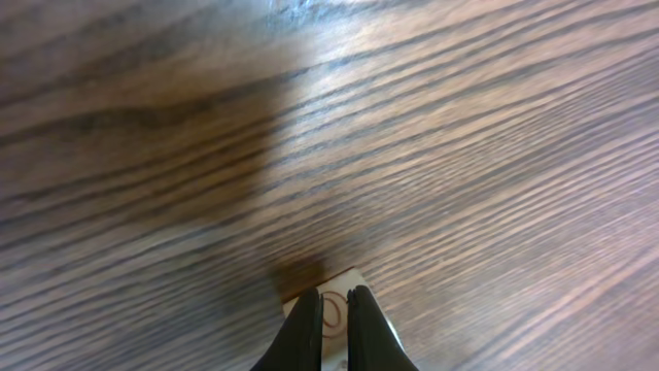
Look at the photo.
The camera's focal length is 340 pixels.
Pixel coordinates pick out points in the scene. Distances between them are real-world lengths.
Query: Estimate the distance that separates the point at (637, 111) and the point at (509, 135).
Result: approx. 6.5 centimetres
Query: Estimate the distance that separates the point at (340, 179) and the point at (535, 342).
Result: approx. 16.1 centimetres
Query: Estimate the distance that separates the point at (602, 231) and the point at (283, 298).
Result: approx. 15.8 centimetres
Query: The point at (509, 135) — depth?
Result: approx. 12.3 centimetres
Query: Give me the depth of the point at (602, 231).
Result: approx. 16.3 centimetres
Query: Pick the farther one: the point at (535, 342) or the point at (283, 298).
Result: the point at (535, 342)
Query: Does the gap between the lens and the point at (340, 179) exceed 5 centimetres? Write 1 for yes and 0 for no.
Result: 1
